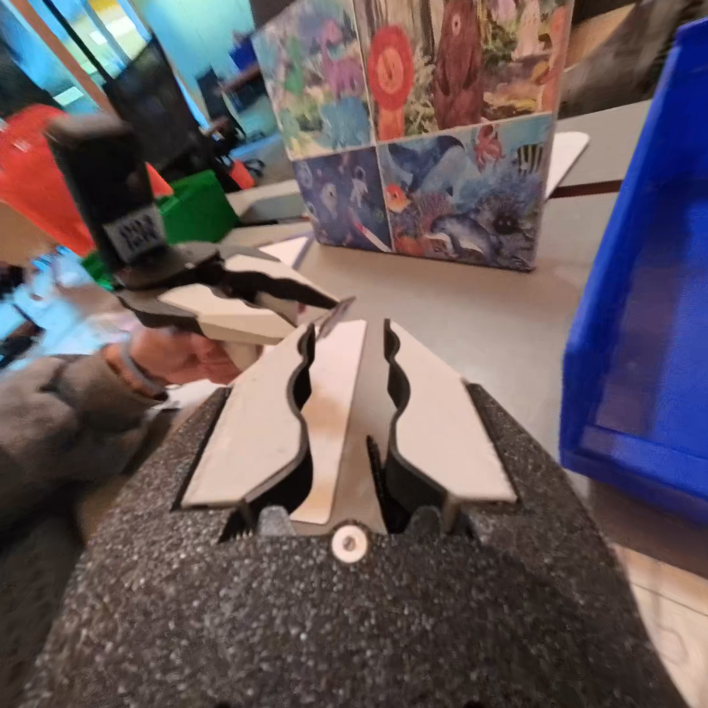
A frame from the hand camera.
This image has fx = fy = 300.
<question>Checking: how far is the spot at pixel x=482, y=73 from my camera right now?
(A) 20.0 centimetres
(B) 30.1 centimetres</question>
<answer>(A) 20.0 centimetres</answer>
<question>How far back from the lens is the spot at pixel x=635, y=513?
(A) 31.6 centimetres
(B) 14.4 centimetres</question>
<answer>(B) 14.4 centimetres</answer>
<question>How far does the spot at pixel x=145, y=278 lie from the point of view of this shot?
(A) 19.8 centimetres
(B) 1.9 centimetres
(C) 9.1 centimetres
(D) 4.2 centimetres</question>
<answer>(A) 19.8 centimetres</answer>
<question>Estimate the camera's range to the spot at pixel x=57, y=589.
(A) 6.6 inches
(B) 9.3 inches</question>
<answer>(B) 9.3 inches</answer>
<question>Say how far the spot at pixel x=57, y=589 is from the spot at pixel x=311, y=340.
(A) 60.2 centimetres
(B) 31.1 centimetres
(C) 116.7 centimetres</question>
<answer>(B) 31.1 centimetres</answer>
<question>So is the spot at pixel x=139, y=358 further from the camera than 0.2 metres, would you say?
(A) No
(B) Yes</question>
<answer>(B) Yes</answer>
